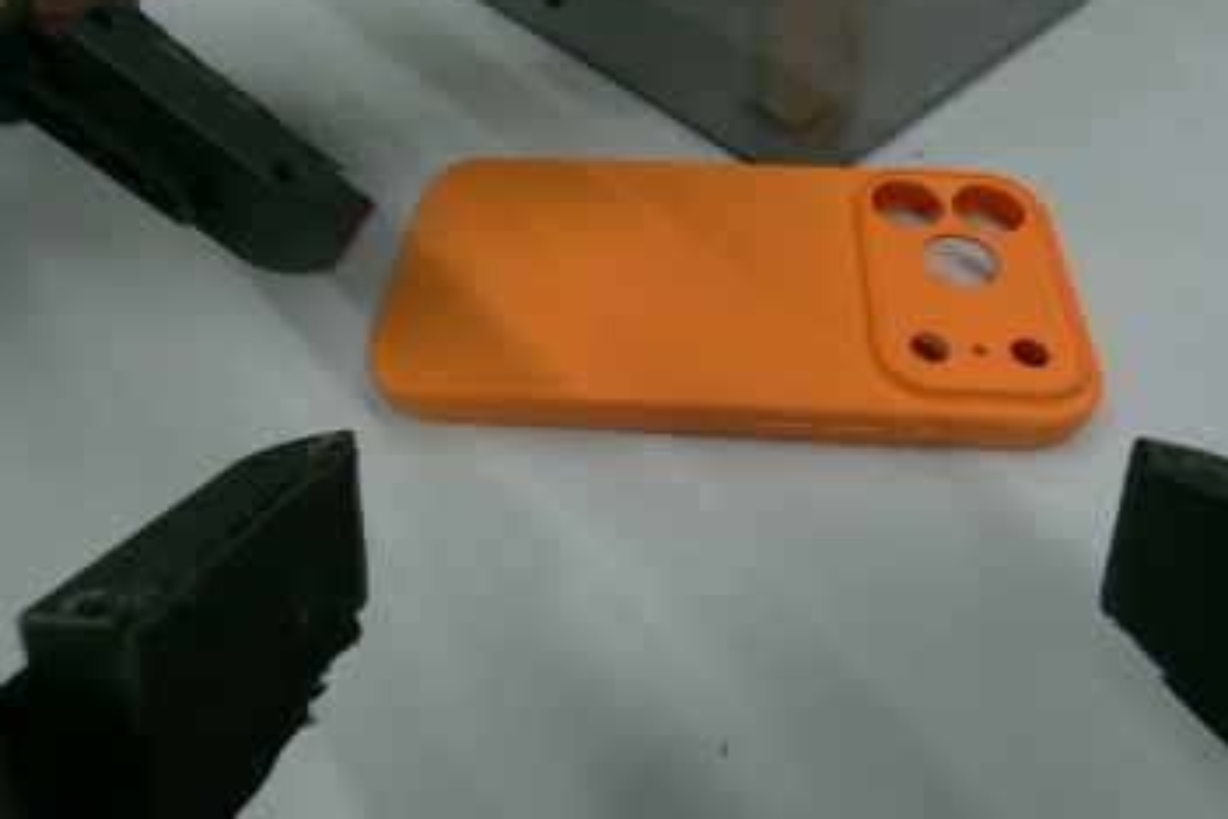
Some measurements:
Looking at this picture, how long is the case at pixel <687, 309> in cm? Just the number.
14.8

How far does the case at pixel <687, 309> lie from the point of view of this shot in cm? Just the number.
16.3

